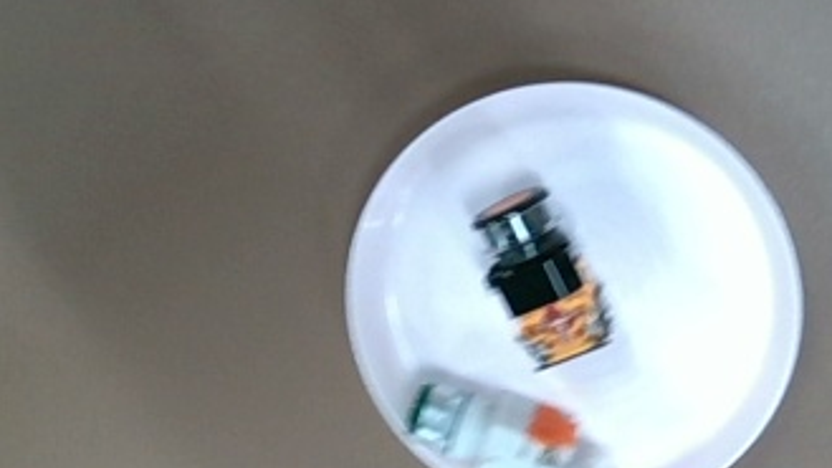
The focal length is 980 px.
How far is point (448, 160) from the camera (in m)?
0.410
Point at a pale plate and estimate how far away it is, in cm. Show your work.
Location: (668, 216)
Edges: (347, 302), (800, 302)
Apparent size = 800 - 347 = 453 px
True size ~ 18.7 cm
Depth = focal length * true size / apparent size = 980 * 18.7 / 453 = 40.5 cm
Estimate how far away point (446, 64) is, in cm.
41.1
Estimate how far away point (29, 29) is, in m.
0.442
